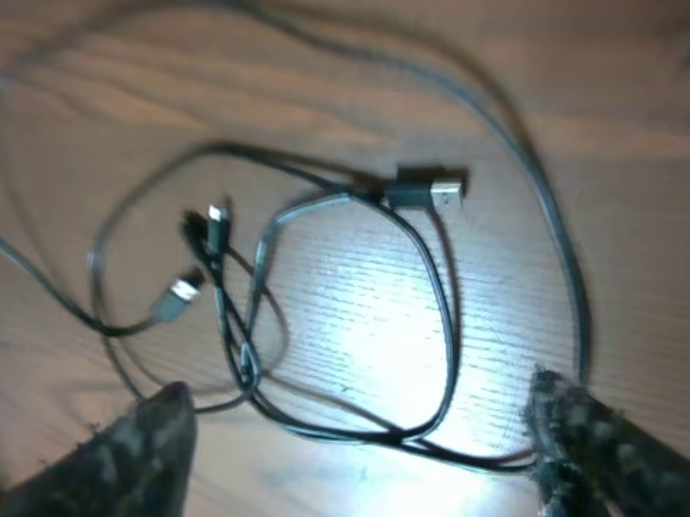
the spot at pixel (511, 161) range from camera = 19.6 centimetres.
range to the spot at pixel (19, 279) = 34.6 centimetres.
estimated 3D distance, the spot at pixel (33, 488) to the spot at pixel (511, 161) = 18.9 centimetres.
true distance the spot at pixel (19, 279) to the spot at pixel (253, 109) = 24.4 centimetres.
the spot at pixel (253, 109) distance from lens = 23.4 centimetres.
the spot at pixel (33, 488)-the spot at pixel (28, 85) closer to camera = The spot at pixel (33, 488).
